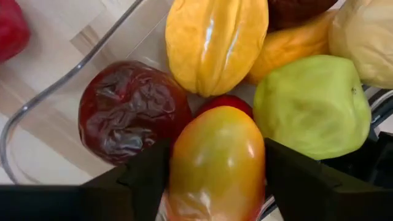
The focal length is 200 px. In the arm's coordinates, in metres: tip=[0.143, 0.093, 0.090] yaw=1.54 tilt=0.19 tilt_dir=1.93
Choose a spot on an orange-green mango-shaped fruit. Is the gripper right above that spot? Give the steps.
Orange-green mango-shaped fruit: pixel (216, 165)
Going straight down, the gripper lands at: (216, 145)
Offset right in the image ~ -0.007 m
Offset up in the image ~ 0.004 m
Image right, in the arm's axes = (cos(yaw), sin(yaw)) = (cos(1.54), sin(1.54)) = (0.031, 1.000)
Image up, in the arm's axes = (-sin(yaw), cos(yaw)) = (-1.000, 0.031)
Move = offset right * image right + offset up * image up = -0.007 * (0.031, 1.000) + 0.004 * (-1.000, 0.031) = (-0.004, -0.007) m
Target = tip + move = (0.143, 0.093) + (-0.004, -0.007) = (0.139, 0.086) m
Distance to move = sqrt((-0.004)**2 + (-0.007)**2) = 0.008 m
Lined up (within 0.02 m)? 0.008 < 0.02, so yes
